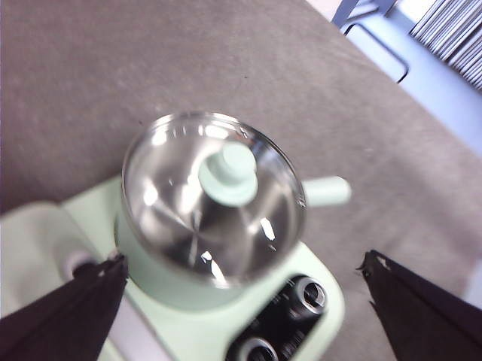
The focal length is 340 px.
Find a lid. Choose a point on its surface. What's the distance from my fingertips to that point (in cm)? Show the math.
Where the fingertips would meet: pixel (249, 262), depth: about 12.3 cm
Lid: pixel (215, 197), depth: about 25.9 cm
Forward = object depth - fingertip depth = 25.9 - 12.3 = 13.6 cm
Right of the fingertips: about -2.5 cm
Down from the fingertips: about -1.7 cm
Straight-line distance = sqrt(forward^2 + right^2 + down^2) = sqrt(13.6^2 + (-2.5)^2 + (-1.7)^2) = 13.9 cm
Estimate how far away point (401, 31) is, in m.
3.087
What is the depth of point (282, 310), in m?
0.335
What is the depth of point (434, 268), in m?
0.521
